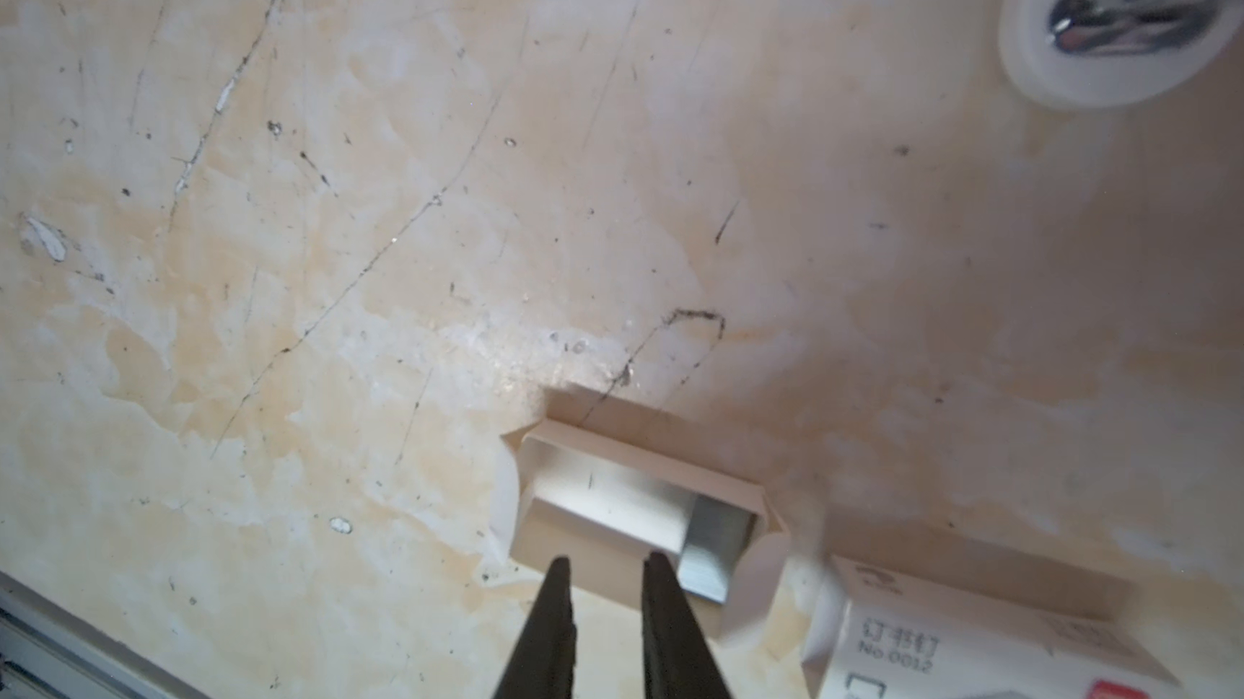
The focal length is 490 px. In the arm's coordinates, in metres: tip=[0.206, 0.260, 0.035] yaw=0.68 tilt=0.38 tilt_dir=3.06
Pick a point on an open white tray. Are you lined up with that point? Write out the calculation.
Open white tray: at (620, 490)
Going straight down, the gripper lands at: (621, 527)
Offset right in the picture ≈ 0.001 m
Offset up in the picture ≈ 0.009 m
Picture right, in the arm's axes = (cos(yaw), sin(yaw)) = (cos(0.68), sin(0.68)) = (0.778, 0.629)
Picture up, in the arm's axes = (-sin(yaw), cos(yaw)) = (-0.629, 0.778)
Move = offset right × picture right + offset up × picture up = 0.001 × (0.778, 0.629) + 0.009 × (-0.629, 0.778) = (-0.005, 0.008) m
Target = tip + move = (0.206, 0.260) + (-0.005, 0.008) = (0.201, 0.268) m
Distance to move = √((-0.005)² + 0.008²) = 0.009 m
Lined up (within 0.02 m)? 0.009 < 0.02, so yes
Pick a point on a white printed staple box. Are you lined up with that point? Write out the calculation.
White printed staple box: at (980, 661)
Going straight down, the gripper lands at: (621, 527)
Offset right in the picture ≈ 0.071 m
Offset up in the picture ≈ -0.010 m
Picture right, in the arm's axes = (cos(yaw), sin(yaw)) = (cos(0.68), sin(0.68)) = (0.778, 0.629)
Picture up, in the arm's axes = (-sin(yaw), cos(yaw)) = (-0.629, 0.778)
Move = offset right × picture right + offset up × picture up = 0.071 × (0.778, 0.629) + (-0.010) × (-0.629, 0.778) = (0.062, 0.037) m
Target = tip + move = (0.206, 0.260) + (0.062, 0.037) = (0.268, 0.297) m
Distance to move = √(0.062² + 0.037²) = 0.072 m
Lined up (within 0.02 m)? 0.072 ≥ 0.02, so no
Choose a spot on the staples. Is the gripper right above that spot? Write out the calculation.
Staples: at (715, 549)
Going straight down, the gripper lands at: (621, 527)
Offset right in the picture ≈ 0.021 m
Offset up in the picture ≈ -0.001 m
Picture right, in the arm's axes = (cos(yaw), sin(yaw)) = (cos(0.68), sin(0.68)) = (0.778, 0.629)
Picture up, in the arm's axes = (-sin(yaw), cos(yaw)) = (-0.629, 0.778)
Move = offset right × picture right + offset up × picture up = 0.021 × (0.778, 0.629) + (-0.001) × (-0.629, 0.778) = (0.017, 0.012) m
Target = tip + move = (0.206, 0.260) + (0.017, 0.012) = (0.223, 0.272) m
Distance to move = √(0.017² + 0.012²) = 0.021 m
Lined up (within 0.02 m)? 0.021 ≥ 0.02, so no
